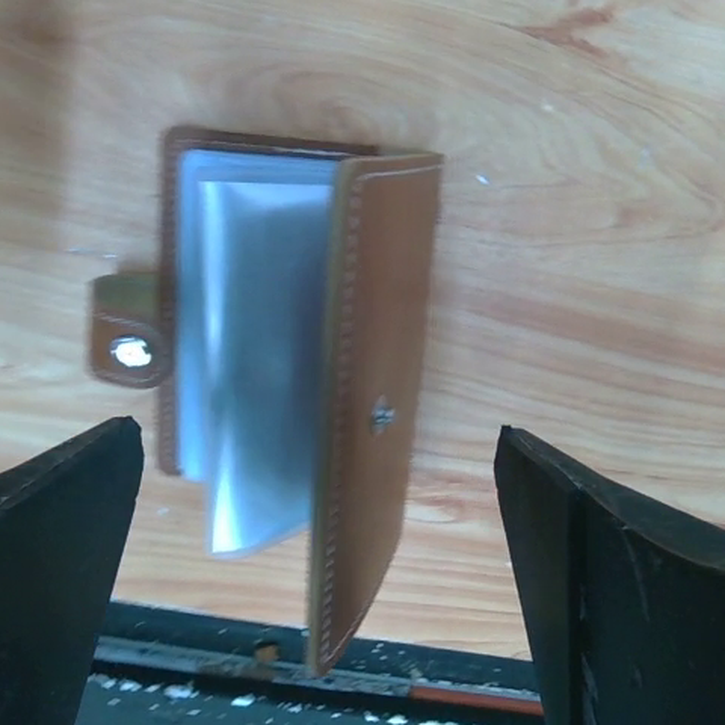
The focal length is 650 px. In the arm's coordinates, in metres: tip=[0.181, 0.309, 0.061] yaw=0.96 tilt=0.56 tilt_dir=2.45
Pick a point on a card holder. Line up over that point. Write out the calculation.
Card holder: pixel (269, 331)
Going straight down, the gripper lands at: (315, 437)
Error right in the picture ≈ -0.011 m
Error up in the picture ≈ 0.018 m
Picture right, in the arm's axes = (cos(yaw), sin(yaw)) = (cos(0.96), sin(0.96)) = (0.574, 0.819)
Picture up, in the arm's axes = (-sin(yaw), cos(yaw)) = (-0.819, 0.574)
Move = error right * picture right + error up * picture up = -0.011 * (0.574, 0.819) + 0.018 * (-0.819, 0.574) = (-0.021, 0.001) m
Goal = tip + move = (0.181, 0.309) + (-0.021, 0.001) = (0.160, 0.310) m
Length of the move = sqrt((-0.021)^2 + 0.001^2) = 0.021 m
Lined up to begin with (within 0.02 m)? 0.021 >= 0.02, so no
